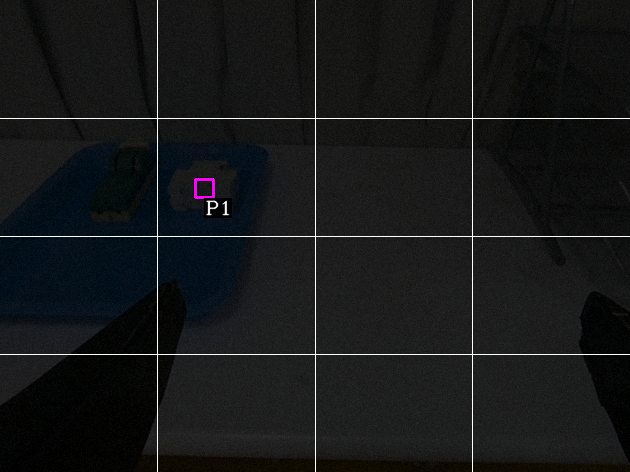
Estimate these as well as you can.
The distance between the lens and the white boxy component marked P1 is 58.9cm.
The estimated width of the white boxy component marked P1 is 8.2cm.
